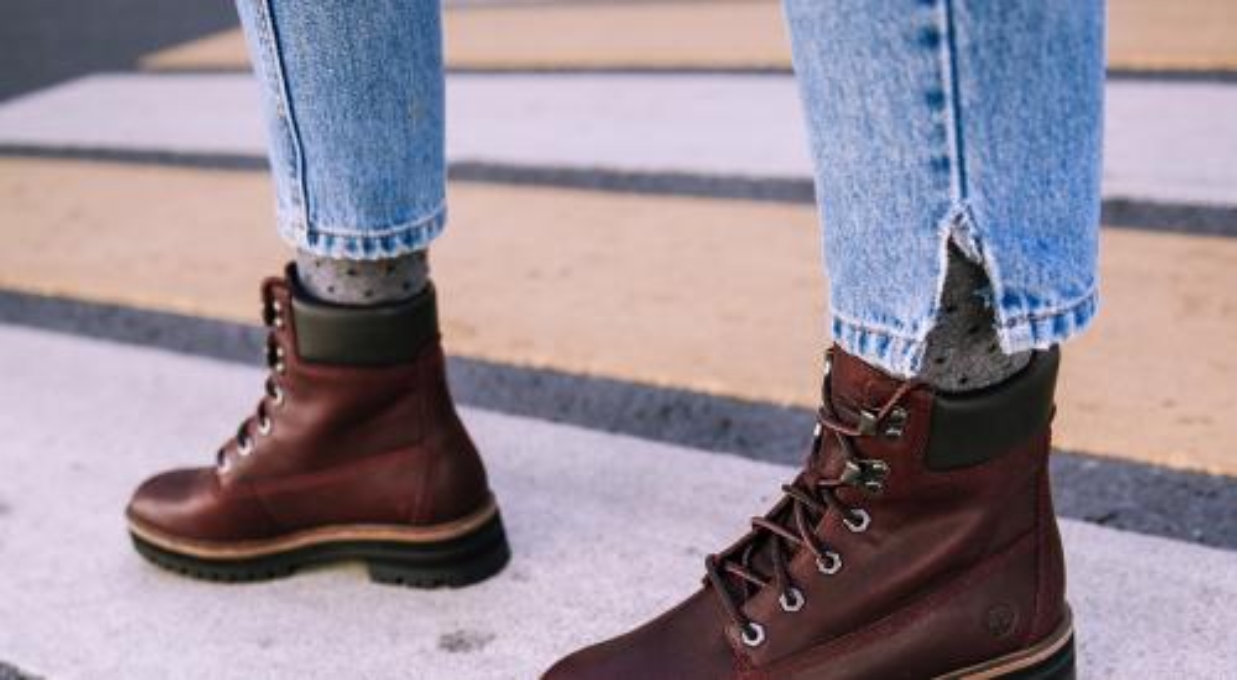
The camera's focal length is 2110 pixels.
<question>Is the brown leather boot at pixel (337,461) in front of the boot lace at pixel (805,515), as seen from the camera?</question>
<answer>no</answer>
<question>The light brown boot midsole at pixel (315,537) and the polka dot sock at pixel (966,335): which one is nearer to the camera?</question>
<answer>The polka dot sock is closer.</answer>
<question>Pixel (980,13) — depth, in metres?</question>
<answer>Pixel (980,13) sits about 1.090 m away.</answer>
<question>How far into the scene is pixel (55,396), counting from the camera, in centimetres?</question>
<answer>Close to 189.2 cm.</answer>
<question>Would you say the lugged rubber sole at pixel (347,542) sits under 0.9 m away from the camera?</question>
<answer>no</answer>
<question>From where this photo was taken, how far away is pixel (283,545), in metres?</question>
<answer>Estimated at 1.518 m.</answer>
